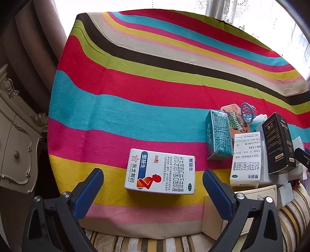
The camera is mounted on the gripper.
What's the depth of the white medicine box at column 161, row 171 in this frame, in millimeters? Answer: ~106 millimeters
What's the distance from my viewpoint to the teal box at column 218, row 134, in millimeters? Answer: ~145 millimeters
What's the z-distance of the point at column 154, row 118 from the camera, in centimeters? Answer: ~18.5 centimeters
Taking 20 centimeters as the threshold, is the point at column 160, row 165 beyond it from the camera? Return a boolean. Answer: false
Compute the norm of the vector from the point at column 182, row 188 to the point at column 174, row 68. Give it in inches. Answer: ~9.7 inches
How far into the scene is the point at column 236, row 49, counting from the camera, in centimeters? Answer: ~36.7 centimeters
